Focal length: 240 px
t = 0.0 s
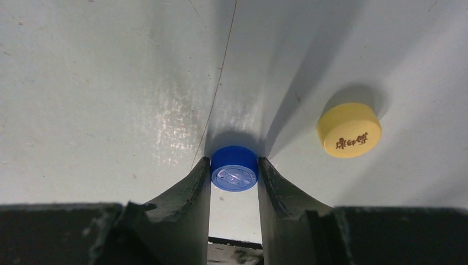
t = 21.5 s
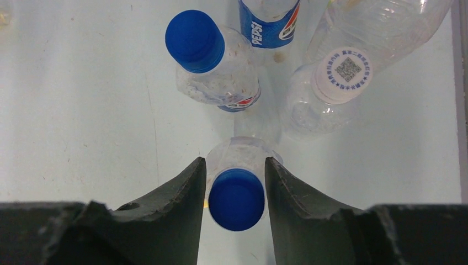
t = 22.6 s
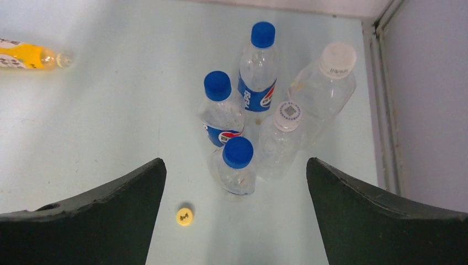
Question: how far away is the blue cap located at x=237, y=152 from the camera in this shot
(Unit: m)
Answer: The depth is 0.225 m.

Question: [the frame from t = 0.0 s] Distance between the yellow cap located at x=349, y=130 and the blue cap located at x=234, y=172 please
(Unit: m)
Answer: roughly 0.065 m

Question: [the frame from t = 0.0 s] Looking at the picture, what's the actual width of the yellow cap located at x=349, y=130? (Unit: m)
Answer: 0.030 m

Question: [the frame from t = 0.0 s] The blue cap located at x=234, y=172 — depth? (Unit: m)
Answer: The camera is 0.137 m from the blue cap located at x=234, y=172.

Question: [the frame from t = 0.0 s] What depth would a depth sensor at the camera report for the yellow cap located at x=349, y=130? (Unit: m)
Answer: Approximately 0.117 m.

